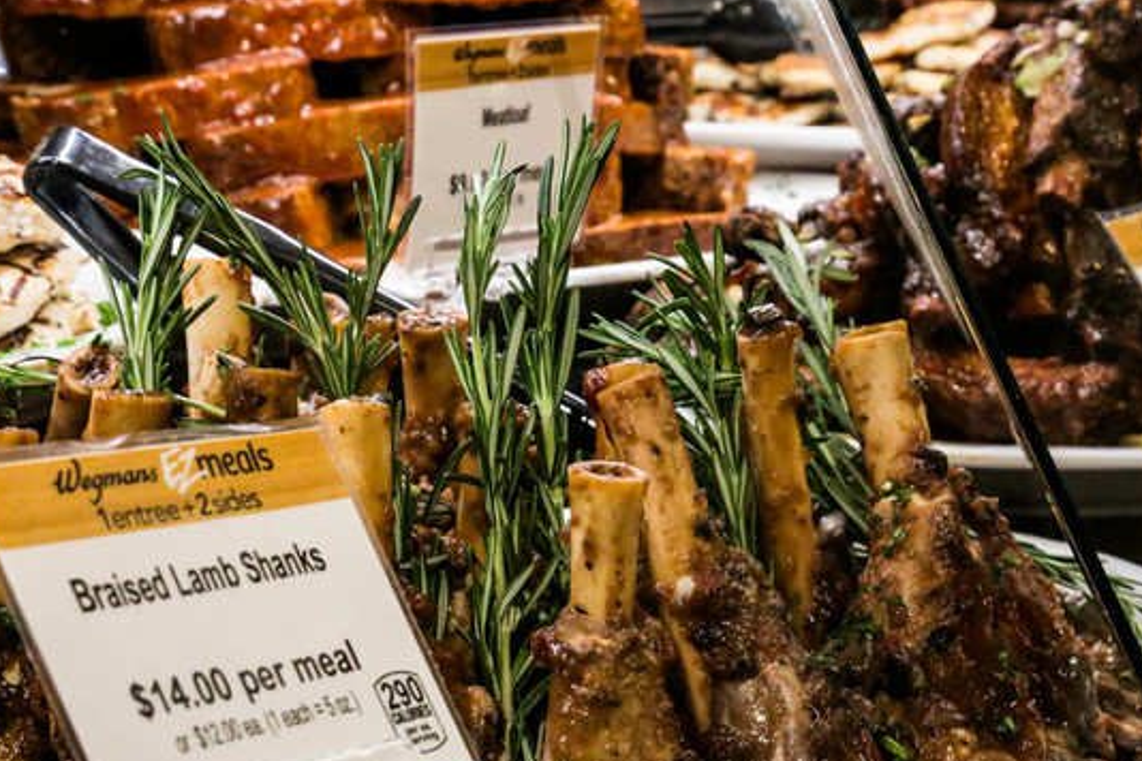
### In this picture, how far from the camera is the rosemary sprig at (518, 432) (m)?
0.691

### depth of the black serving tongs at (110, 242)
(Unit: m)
0.763

